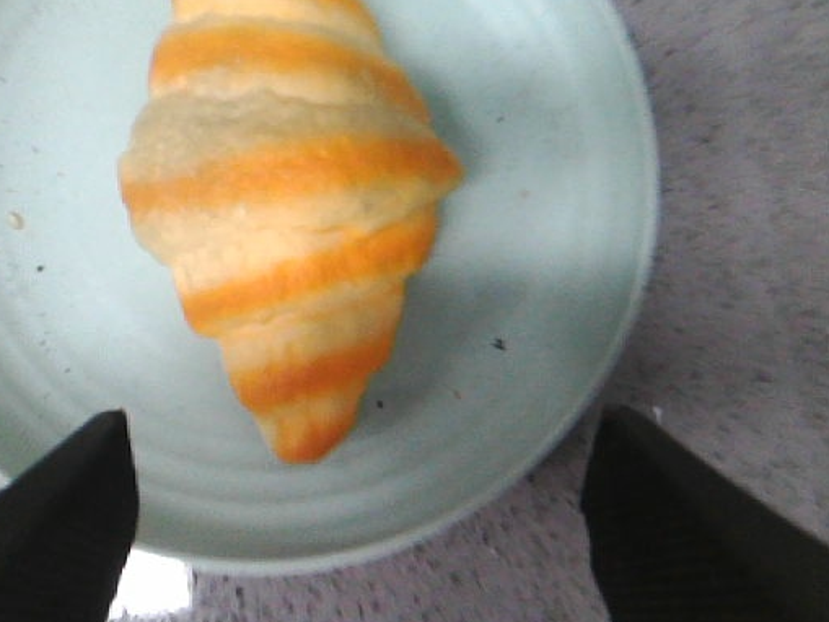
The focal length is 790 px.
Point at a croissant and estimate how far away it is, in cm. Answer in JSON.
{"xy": [289, 171], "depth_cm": 16.9}
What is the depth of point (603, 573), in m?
0.109
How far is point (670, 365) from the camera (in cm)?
24.2
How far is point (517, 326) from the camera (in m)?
0.228
